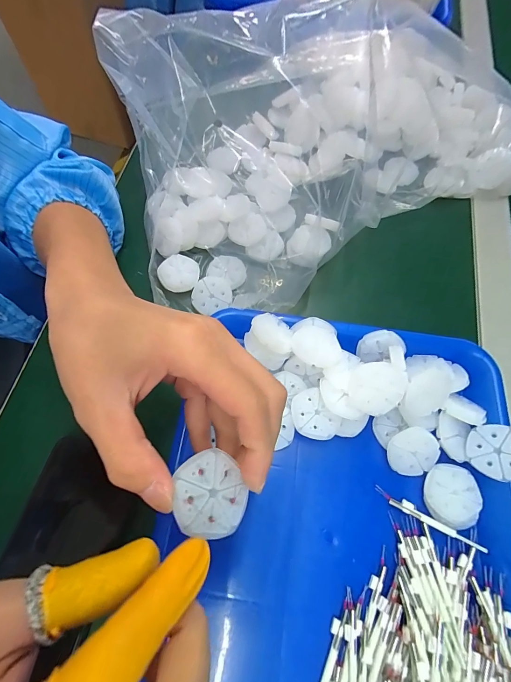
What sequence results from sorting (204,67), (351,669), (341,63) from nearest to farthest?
(351,669)
(204,67)
(341,63)

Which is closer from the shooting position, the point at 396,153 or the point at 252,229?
the point at 252,229

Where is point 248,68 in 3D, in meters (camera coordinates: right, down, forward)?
(-0.007, -0.254, 0.303)

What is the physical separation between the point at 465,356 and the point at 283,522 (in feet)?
0.653

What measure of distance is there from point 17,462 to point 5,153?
0.246 m

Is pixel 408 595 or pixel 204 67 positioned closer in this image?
pixel 408 595

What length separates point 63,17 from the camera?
95.9 cm

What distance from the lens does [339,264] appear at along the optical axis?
1.113ft

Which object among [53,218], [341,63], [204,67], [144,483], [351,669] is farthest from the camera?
[341,63]

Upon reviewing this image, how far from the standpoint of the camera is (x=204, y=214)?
0.330 m

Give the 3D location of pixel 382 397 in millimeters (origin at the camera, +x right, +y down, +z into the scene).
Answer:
(90, 40, 238)

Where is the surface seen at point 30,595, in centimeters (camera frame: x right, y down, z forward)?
(-8.6, 9.7, 12.3)

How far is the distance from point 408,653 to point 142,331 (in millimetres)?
261

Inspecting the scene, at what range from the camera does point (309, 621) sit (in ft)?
0.723

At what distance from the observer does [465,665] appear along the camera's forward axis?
203 millimetres

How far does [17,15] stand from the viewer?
3.186 ft

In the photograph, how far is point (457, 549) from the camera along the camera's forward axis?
0.242 m

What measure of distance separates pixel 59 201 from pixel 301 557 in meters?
0.335

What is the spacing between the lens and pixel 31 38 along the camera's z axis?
3.305ft

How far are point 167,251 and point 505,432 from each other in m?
0.320

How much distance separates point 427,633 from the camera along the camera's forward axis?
20.9cm

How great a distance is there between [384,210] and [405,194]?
0.042m

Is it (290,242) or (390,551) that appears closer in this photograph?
(390,551)
